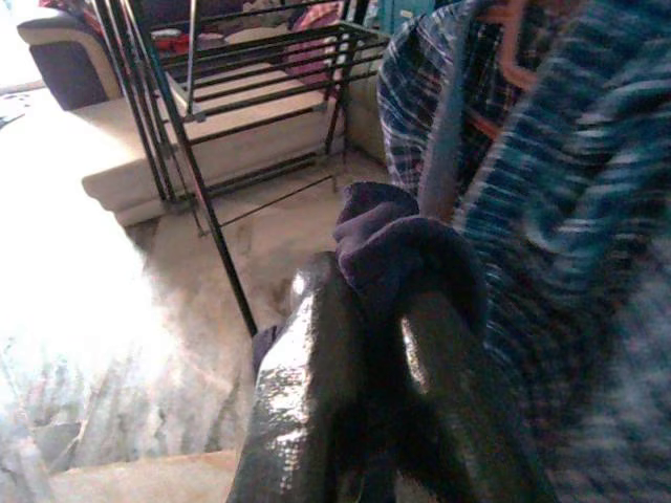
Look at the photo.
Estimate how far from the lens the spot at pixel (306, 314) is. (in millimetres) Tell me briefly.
The camera is 66 mm from the spot at pixel (306, 314).

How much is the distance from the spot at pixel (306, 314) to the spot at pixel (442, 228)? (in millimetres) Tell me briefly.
It's about 28 mm.

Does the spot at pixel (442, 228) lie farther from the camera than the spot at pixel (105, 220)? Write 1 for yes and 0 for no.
0

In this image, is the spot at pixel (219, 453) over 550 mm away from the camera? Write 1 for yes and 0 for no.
1

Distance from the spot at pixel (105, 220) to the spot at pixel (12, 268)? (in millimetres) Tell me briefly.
Somewhere around 247 mm.

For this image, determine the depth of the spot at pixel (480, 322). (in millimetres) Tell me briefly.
78 mm or so.

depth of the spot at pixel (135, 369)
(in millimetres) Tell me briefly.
About 830 mm.

